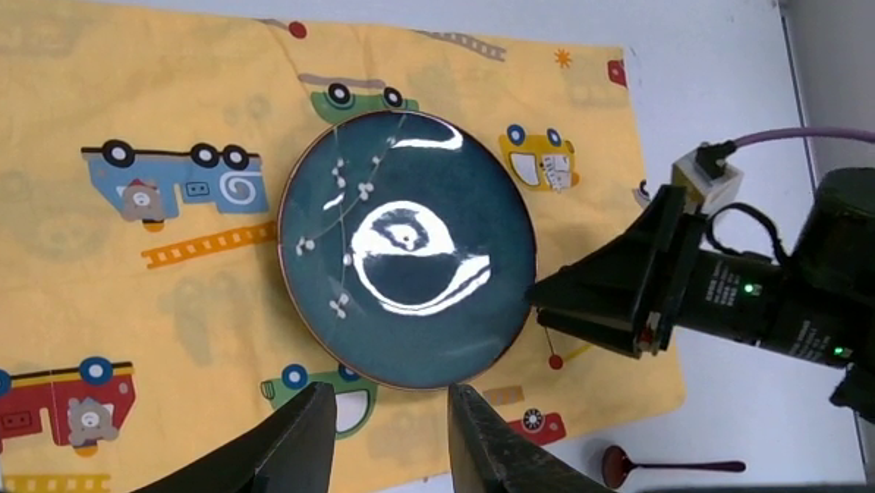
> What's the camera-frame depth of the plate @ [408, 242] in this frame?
44.9 cm.
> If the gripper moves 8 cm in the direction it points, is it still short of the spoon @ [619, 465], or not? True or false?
True.
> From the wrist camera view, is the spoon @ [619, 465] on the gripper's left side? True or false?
False.
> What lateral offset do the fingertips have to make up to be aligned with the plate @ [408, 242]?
Right by 0.5 cm.
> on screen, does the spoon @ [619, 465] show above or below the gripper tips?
Below.
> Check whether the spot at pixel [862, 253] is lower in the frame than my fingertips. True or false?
False.
